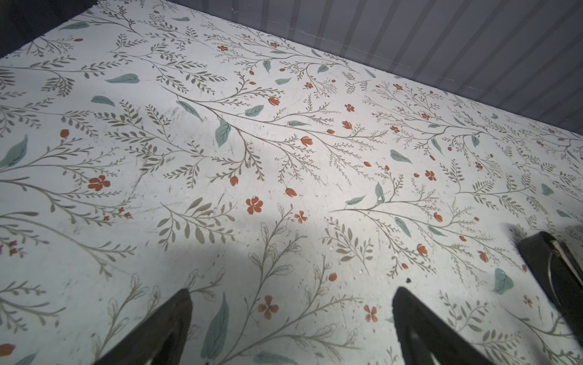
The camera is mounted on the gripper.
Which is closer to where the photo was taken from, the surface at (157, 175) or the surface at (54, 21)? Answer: The surface at (157, 175)
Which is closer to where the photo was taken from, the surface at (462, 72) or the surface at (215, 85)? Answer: The surface at (215, 85)
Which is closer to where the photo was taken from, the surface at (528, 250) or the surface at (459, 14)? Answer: The surface at (528, 250)
